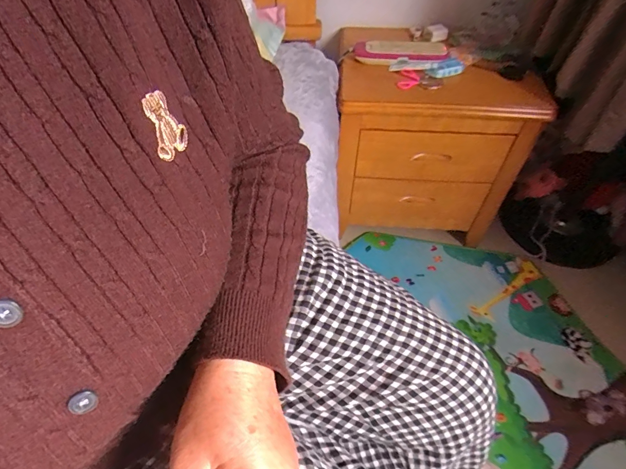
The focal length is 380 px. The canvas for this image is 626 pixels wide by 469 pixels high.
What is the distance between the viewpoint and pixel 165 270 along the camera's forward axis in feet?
0.621

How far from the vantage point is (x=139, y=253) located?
179mm

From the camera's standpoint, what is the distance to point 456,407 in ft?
1.346

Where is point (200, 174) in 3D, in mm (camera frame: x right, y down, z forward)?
(-61, -32, 207)

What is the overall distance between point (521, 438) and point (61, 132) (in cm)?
106.7

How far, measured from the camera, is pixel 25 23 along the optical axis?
0.145m

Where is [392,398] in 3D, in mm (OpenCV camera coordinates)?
(84, 176, 400)

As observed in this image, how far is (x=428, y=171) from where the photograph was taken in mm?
1063

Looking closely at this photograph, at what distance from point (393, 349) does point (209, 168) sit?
284 millimetres

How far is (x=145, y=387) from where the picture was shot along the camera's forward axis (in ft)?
0.645

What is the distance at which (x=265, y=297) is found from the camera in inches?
10.14

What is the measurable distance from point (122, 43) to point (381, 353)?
34.3 centimetres

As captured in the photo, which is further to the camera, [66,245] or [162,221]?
[162,221]

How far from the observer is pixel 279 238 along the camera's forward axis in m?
0.290

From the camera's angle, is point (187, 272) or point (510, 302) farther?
point (510, 302)

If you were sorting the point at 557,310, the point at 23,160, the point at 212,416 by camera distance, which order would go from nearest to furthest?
1. the point at 23,160
2. the point at 212,416
3. the point at 557,310

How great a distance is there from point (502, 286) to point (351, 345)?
94.9 cm

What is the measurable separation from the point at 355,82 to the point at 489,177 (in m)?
0.444

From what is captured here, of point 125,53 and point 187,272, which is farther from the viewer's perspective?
point 187,272

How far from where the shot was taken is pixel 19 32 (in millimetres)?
143

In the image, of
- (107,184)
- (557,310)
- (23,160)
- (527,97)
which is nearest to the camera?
(23,160)

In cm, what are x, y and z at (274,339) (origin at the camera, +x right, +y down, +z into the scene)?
(-2.6, 7.1, 24.9)

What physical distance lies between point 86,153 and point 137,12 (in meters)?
0.066
